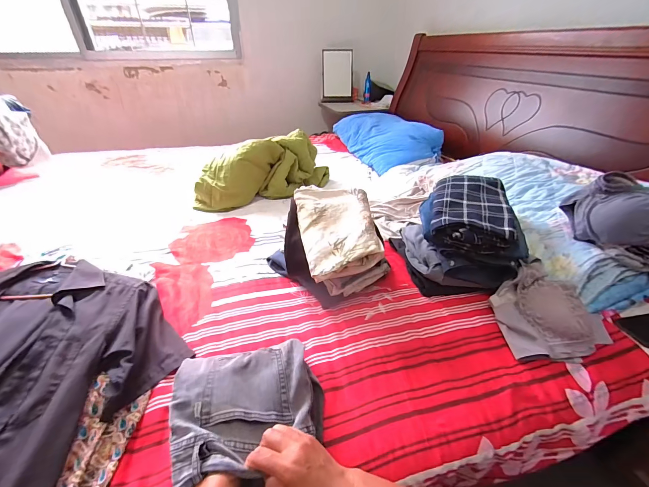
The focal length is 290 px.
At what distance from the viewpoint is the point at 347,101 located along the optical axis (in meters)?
2.15

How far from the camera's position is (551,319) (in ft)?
2.01

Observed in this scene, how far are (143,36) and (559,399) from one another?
2.80 metres

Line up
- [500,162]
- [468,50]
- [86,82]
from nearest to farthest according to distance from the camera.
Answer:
[500,162]
[468,50]
[86,82]

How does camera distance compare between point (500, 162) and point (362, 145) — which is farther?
point (362, 145)

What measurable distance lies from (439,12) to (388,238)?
1455 millimetres

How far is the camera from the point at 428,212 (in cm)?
75.1

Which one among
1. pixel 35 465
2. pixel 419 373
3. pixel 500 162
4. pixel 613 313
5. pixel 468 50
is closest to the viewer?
pixel 35 465

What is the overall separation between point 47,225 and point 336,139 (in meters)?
1.41

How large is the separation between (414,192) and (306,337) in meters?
0.72

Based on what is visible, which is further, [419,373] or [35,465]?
[419,373]

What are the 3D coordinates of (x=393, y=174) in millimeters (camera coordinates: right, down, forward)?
(298, -298, 1273)

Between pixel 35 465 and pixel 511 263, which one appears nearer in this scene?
pixel 35 465

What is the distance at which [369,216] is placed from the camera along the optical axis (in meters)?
0.69

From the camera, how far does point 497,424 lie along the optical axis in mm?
495

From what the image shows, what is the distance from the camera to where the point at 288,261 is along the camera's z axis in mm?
679

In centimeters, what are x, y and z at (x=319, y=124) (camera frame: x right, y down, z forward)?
(-3.7, -92.3, 229.2)

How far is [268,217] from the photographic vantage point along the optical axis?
1.00m

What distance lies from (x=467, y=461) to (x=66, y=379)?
67.3 cm

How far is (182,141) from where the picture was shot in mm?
2182

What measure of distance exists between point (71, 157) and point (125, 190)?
0.57m

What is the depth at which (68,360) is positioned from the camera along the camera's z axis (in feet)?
1.68

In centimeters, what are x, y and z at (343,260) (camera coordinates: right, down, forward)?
(4.0, 3.5, 61.7)
